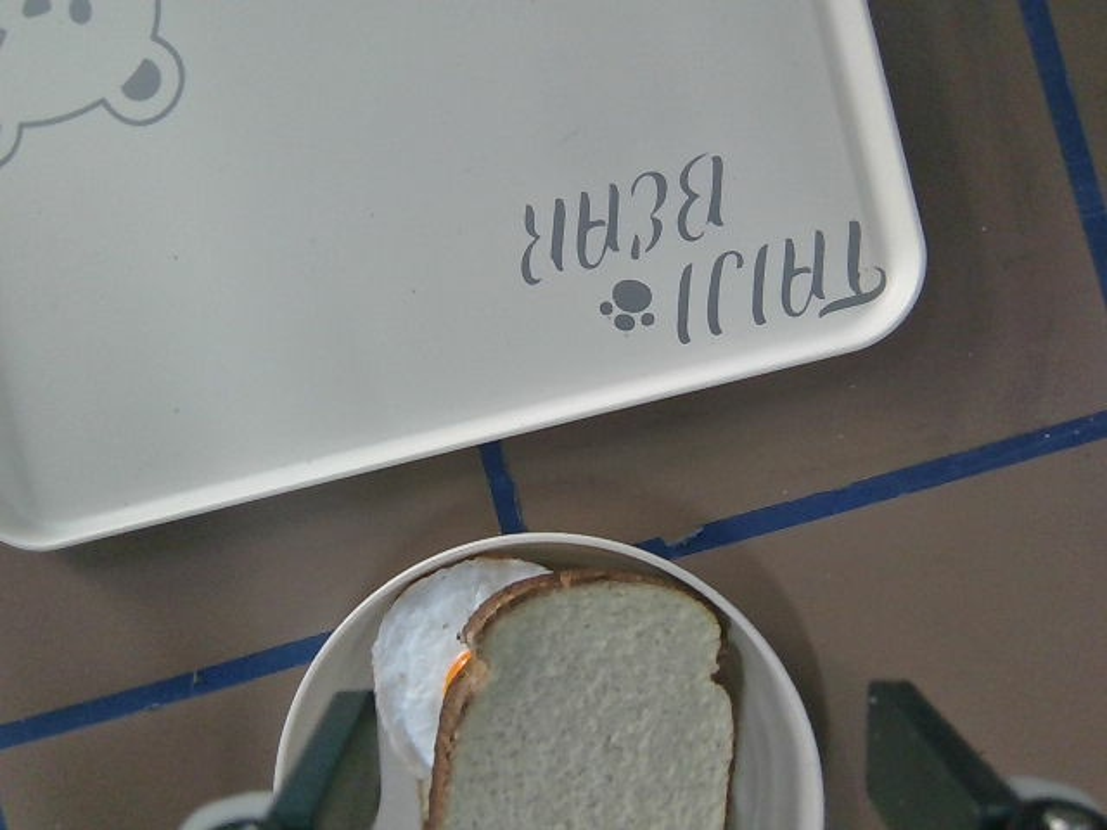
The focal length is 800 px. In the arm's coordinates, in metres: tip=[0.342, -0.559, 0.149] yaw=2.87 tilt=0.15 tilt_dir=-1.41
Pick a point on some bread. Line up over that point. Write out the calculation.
Bread: pixel (597, 709)
Spot straight below the gripper: (615, 601)
Error right in the picture ~ -0.006 m
Error up in the picture ~ -0.037 m
Picture right, in the arm's axes = (cos(yaw), sin(yaw)) = (cos(2.87), sin(2.87)) = (-0.963, 0.268)
Picture up, in the arm's axes = (-sin(yaw), cos(yaw)) = (-0.268, -0.963)
Move = error right * picture right + error up * picture up = -0.006 * (-0.963, 0.268) + (-0.037) * (-0.268, -0.963) = (0.016, 0.034) m
Goal = tip + move = (0.342, -0.559) + (0.016, 0.034) = (0.358, -0.525) m
Distance to move = sqrt(0.016**2 + 0.034**2) = 0.038 m
Lined up before moving (within 0.02 m)? 0.038 >= 0.02, so no
